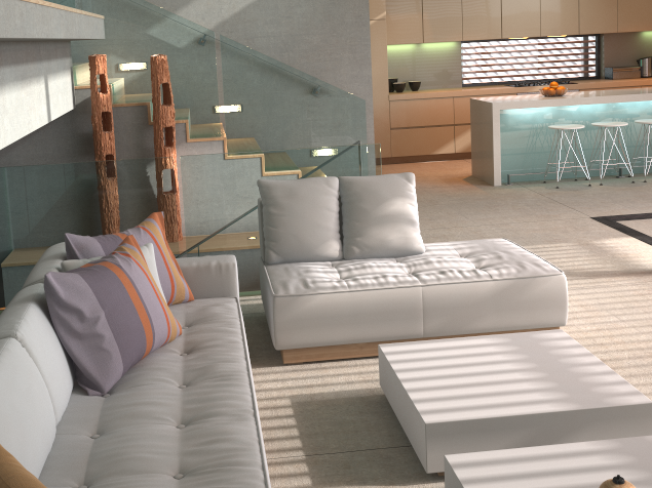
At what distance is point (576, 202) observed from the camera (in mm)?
8774

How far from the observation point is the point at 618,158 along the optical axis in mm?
9853

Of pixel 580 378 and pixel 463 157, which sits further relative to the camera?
pixel 463 157

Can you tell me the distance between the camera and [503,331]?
4.98 metres

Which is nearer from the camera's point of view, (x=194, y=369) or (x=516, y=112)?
(x=194, y=369)

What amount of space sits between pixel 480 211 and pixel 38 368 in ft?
19.5

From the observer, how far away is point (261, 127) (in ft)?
26.3

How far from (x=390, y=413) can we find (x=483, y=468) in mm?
1087

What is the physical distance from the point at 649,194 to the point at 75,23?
19.3 ft

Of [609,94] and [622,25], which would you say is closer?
[609,94]

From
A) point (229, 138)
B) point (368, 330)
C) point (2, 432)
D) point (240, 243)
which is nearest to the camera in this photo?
point (2, 432)

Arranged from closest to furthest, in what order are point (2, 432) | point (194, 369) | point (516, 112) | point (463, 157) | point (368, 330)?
point (2, 432) → point (194, 369) → point (368, 330) → point (516, 112) → point (463, 157)

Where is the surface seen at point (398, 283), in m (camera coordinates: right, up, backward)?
(0.38, -0.20, -4.84)

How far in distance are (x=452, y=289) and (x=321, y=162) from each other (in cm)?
156

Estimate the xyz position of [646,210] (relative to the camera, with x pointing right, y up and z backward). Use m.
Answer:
(2.87, 0.31, -8.27)

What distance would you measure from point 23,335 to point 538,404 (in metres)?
1.96

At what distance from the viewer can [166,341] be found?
3992mm

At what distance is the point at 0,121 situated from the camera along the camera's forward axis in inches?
187

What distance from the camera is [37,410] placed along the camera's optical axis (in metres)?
2.94

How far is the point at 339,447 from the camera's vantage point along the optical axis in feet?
12.8

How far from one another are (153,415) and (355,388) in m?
1.45

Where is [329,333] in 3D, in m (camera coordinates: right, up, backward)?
(0.01, -0.46, -4.80)

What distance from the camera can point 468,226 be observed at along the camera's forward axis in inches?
314
